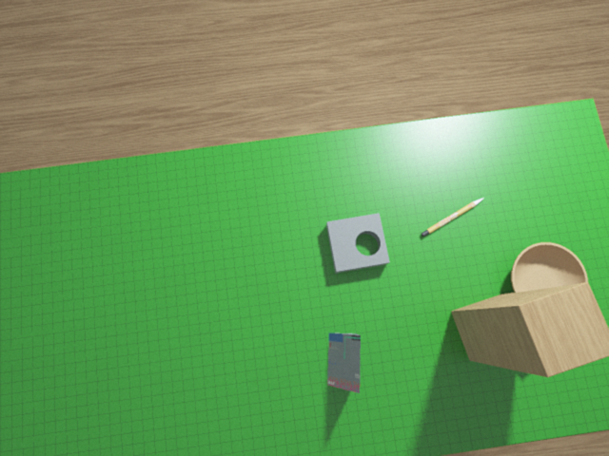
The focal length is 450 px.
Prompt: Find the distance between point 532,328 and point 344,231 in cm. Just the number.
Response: 31.7

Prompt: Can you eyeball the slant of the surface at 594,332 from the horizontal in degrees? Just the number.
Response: 0

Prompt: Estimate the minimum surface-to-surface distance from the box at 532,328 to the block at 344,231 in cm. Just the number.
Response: 12.7

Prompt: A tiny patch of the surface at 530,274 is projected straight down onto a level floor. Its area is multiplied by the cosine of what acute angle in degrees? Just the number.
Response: 0

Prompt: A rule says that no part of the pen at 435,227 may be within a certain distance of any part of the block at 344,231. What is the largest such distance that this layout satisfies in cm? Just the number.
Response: 6.6

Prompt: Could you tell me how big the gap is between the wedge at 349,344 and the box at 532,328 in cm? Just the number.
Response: 16.2

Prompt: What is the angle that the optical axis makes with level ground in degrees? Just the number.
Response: 78

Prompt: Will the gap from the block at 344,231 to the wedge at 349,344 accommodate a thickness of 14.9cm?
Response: No.

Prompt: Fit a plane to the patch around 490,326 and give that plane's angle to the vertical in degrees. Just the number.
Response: 0

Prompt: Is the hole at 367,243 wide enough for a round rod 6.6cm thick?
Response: No.

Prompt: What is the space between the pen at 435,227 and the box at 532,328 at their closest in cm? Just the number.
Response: 12.8

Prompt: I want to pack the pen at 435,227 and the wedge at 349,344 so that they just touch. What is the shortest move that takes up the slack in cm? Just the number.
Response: 19.7

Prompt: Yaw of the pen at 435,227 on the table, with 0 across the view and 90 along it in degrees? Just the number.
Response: 31

